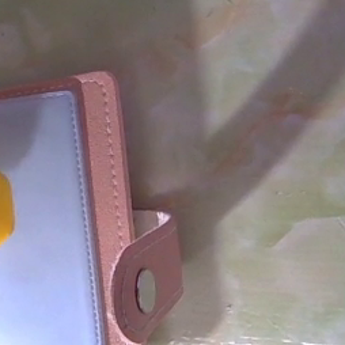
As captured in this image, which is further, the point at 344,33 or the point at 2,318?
the point at 2,318

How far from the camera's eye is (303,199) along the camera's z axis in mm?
150

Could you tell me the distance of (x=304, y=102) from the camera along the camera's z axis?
147 millimetres

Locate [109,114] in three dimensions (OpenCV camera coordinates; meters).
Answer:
(-0.018, -0.016, 0.148)

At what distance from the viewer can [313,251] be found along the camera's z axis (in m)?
0.151

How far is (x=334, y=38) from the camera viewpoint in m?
0.144

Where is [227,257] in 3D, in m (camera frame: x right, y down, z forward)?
(0.015, 0.025, 0.157)

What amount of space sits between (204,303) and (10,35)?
0.104 m

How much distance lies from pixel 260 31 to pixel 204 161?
37mm

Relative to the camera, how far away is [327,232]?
0.149 m

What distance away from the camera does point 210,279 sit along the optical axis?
15.9 cm

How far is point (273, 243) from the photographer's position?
0.153 metres

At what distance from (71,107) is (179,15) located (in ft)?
0.131

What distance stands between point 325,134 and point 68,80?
71 millimetres

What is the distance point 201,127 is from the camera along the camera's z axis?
0.509ft

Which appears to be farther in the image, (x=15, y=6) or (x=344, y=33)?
(x=15, y=6)

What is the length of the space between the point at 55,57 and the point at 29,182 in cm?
4.1

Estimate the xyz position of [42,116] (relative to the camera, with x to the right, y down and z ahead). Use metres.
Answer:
(-0.038, -0.016, 0.151)

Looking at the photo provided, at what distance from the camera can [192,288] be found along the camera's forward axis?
0.161m

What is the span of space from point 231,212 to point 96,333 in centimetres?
5.3
